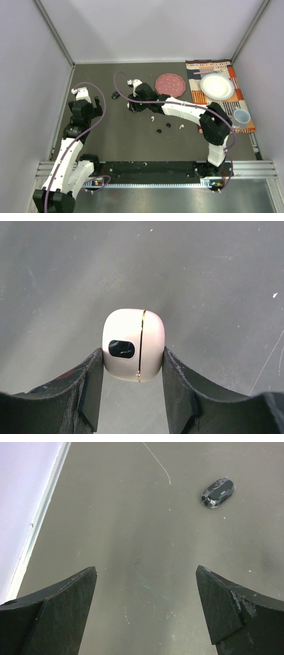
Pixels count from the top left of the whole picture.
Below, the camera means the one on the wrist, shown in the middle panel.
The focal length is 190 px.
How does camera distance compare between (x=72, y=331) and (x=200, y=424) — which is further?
(x=72, y=331)

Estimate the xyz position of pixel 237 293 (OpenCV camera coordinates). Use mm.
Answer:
(114, -41, 227)

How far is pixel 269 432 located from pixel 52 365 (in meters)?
0.30

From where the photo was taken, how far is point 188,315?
24.0 cm

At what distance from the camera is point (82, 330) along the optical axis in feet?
0.90

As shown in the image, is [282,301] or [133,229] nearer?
[282,301]

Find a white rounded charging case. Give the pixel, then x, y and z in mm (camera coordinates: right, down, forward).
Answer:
(133,341), at (-6, 9, 127)

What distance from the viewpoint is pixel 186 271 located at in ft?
0.79

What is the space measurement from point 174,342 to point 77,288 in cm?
15.7

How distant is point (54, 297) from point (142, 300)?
5.33 inches

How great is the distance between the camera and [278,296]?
21.8cm

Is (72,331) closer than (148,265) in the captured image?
No

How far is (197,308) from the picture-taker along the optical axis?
23.8cm

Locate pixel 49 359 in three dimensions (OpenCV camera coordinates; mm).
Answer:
(-141, 48, 287)

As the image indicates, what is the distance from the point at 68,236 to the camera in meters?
0.28

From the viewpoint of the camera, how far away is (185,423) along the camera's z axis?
3.02 inches

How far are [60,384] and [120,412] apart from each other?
20.5cm

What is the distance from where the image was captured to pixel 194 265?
238 mm
